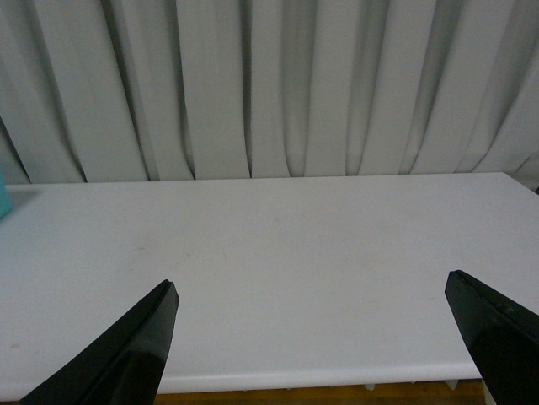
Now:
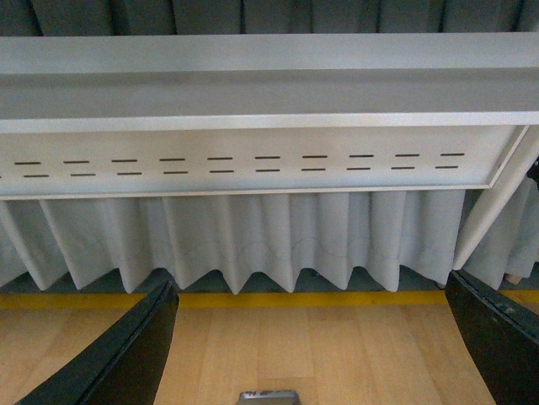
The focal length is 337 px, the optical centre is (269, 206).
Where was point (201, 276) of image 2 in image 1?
hidden
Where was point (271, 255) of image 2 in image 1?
hidden
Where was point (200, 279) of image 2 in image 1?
hidden
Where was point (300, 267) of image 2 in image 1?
hidden
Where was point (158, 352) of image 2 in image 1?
on the gripper
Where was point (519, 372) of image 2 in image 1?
on the gripper
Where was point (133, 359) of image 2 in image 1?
on the gripper
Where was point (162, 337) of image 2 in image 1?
on the gripper
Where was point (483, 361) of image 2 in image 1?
on the gripper
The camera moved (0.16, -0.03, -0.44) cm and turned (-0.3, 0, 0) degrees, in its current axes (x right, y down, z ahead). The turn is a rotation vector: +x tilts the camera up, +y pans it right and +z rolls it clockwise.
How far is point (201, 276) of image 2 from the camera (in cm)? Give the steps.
In image 1: hidden, so can't triangulate
Estimated depth ≈ 82.2 cm
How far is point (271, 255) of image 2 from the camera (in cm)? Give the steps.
In image 1: hidden, so can't triangulate
Estimated depth ≈ 80.1 cm
